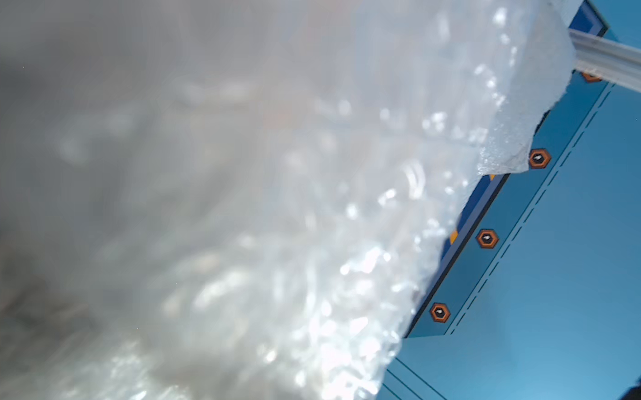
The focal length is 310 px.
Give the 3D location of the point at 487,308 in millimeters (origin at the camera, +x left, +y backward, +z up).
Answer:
(-376, -665, -231)

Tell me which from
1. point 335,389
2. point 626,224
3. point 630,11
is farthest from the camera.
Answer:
point 626,224

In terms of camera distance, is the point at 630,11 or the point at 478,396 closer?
the point at 630,11

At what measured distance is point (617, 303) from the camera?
58.3 cm

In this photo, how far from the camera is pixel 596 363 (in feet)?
1.906

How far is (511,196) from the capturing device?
676mm

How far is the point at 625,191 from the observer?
1.977ft

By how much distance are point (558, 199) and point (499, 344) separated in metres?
0.321

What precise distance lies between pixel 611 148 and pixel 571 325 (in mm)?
351

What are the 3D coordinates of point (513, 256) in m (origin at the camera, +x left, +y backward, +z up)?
(-0.426, -0.660, -0.119)

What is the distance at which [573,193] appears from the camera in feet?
2.085

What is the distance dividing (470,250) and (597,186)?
0.891ft

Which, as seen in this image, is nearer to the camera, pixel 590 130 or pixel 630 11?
pixel 630 11

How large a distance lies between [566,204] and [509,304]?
0.760ft

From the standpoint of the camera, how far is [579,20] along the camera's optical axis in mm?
622

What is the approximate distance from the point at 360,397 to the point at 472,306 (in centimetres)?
69.9

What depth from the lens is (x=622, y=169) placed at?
1.998 feet

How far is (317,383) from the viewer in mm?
75

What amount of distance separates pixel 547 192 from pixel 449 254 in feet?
0.773

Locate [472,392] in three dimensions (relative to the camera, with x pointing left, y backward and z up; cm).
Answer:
(-34.2, -65.5, -40.8)

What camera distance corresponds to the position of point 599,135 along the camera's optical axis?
0.631 meters

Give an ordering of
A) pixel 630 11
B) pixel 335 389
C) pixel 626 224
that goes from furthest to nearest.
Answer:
pixel 626 224 → pixel 630 11 → pixel 335 389

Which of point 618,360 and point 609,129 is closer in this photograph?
point 618,360
